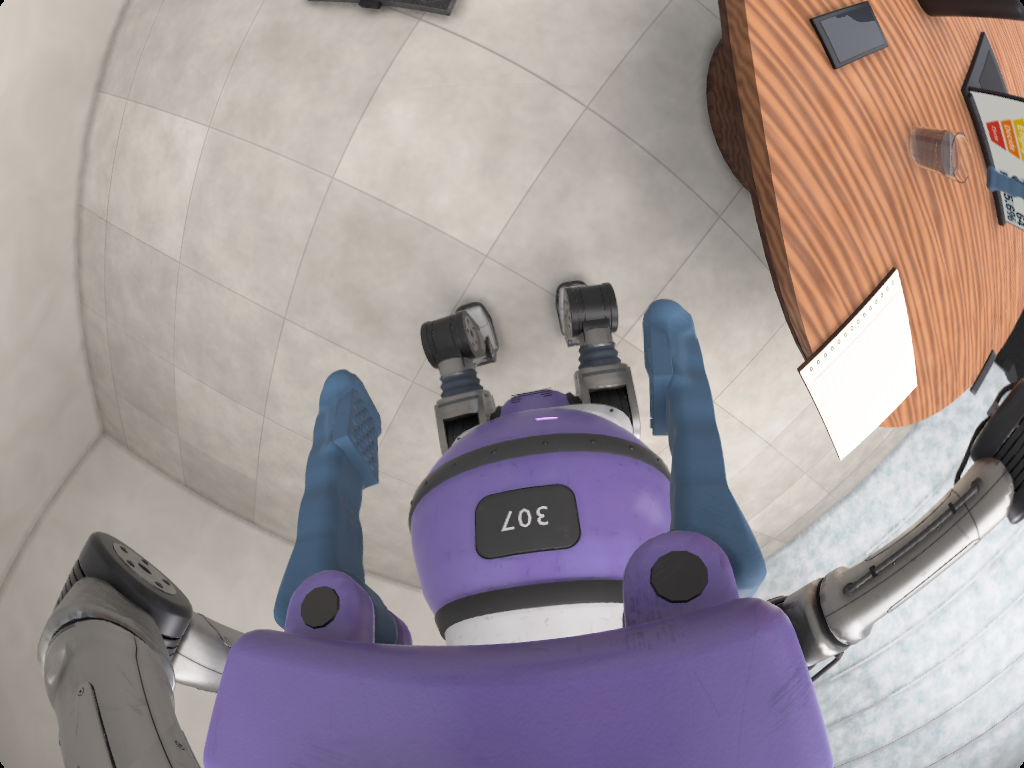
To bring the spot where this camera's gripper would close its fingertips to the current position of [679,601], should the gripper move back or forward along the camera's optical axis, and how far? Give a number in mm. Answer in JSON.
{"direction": "back", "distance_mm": 89}

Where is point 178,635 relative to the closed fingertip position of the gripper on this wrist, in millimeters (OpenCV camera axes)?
(-216, 173, 9)

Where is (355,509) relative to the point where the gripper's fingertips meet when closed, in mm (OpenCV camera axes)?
(-41, 42, -36)

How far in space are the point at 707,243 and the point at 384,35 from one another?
1192mm

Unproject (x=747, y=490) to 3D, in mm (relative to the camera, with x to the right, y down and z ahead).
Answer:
(1350, 611, 1857)

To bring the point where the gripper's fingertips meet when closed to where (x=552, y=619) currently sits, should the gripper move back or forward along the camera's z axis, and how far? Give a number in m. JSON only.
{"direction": "forward", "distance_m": 0.188}

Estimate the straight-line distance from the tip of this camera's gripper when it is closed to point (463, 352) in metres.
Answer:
0.78

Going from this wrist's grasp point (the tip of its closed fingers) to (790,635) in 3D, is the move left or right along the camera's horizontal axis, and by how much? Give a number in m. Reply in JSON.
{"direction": "right", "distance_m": 0.037}

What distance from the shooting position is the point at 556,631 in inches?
12.34

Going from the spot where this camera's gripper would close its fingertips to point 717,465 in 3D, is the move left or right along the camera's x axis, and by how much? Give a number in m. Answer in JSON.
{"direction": "right", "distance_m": 0.045}

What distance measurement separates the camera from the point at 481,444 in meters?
0.51

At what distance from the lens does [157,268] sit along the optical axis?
105.0 cm

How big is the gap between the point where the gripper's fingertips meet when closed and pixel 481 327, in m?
1.08

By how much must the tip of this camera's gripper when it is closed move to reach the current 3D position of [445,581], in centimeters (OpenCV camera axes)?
(-7.2, 23.2, 25.9)

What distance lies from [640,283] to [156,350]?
2.12 m

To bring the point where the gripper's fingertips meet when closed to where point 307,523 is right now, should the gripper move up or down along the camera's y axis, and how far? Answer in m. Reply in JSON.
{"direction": "down", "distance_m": 0.040}

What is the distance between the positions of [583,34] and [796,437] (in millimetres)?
2022

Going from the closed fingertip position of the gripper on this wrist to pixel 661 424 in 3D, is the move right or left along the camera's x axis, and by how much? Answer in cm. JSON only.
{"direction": "right", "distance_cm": 4.6}

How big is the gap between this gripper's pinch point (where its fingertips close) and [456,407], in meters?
0.74

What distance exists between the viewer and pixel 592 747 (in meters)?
0.03
